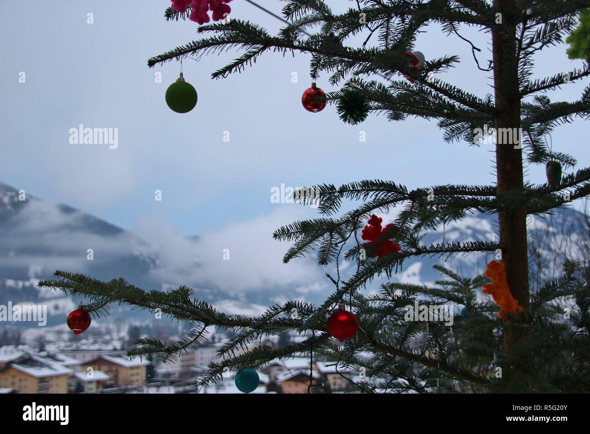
<question>Where along the depth axis is point column 374, row 189, counting from the camera?</question>
<answer>140 cm</answer>
<question>Where along the depth axis is the orange ornament at column 500, row 289, counting from the camera?</question>
<answer>131 cm</answer>
<question>Where along the depth axis is point column 502, row 2, counting from the camera?</question>
<answer>148 cm</answer>
<question>Where along the depth axis is point column 145, row 347, counting from the camera?</question>
<answer>153 cm</answer>
<question>Where along the depth axis is point column 516, row 270, counting from the camera?</question>
<answer>144 cm</answer>
<question>Compute the norm of the vector from the orange ornament at column 500, row 289 to point column 374, row 189.</question>
<answer>30 cm</answer>
